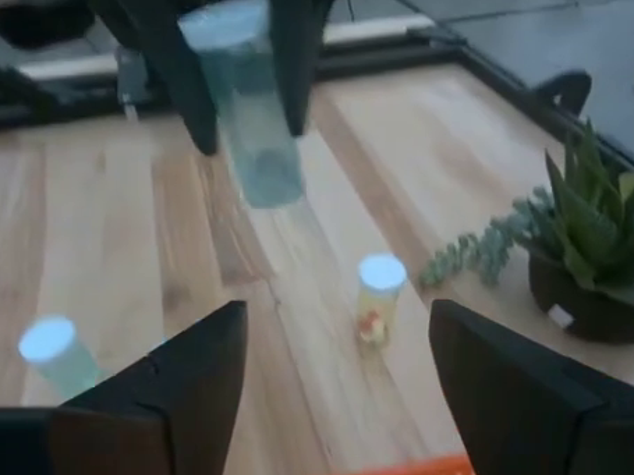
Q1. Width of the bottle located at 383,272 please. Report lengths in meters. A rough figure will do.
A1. I'd say 0.02 meters.

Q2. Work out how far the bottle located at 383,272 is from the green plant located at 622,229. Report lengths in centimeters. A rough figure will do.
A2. Roughly 12 centimeters.

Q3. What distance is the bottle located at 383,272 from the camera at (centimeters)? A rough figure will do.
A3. 25 centimeters, roughly.

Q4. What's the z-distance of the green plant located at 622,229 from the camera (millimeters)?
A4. Its depth is about 230 millimeters.

